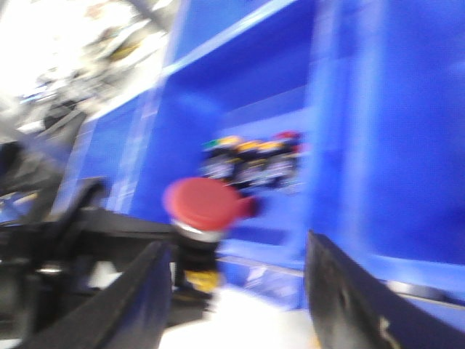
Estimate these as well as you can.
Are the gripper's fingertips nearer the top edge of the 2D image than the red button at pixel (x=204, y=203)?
no
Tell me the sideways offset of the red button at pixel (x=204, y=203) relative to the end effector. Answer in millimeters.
left: 15 millimeters
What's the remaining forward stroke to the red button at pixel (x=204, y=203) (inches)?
around 2.2 inches
